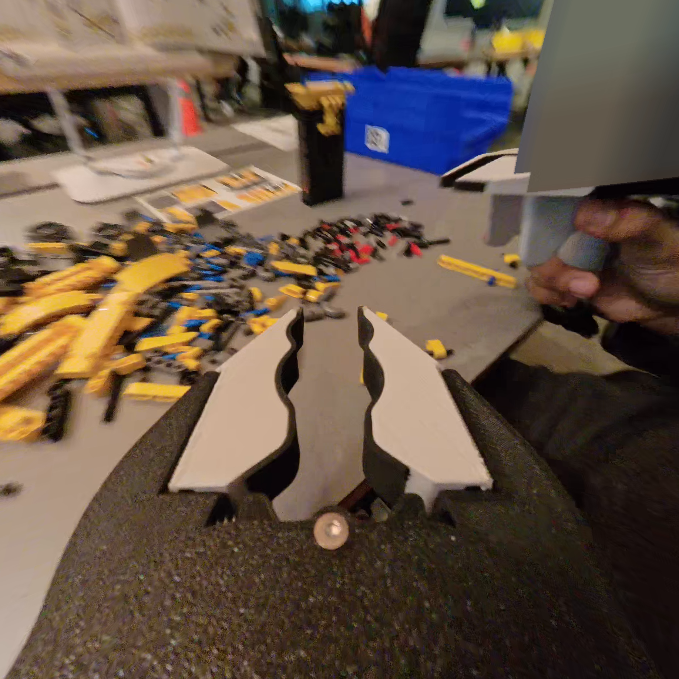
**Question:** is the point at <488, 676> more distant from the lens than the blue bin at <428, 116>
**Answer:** nope

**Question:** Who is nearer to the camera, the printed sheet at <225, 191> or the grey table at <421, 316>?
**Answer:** the grey table

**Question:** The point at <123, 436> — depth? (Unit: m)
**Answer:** ~0.171 m

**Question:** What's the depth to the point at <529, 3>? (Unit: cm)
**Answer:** ~421.1 cm

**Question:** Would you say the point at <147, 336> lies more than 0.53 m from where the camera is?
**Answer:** nope

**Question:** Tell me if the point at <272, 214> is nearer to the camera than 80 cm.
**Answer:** yep

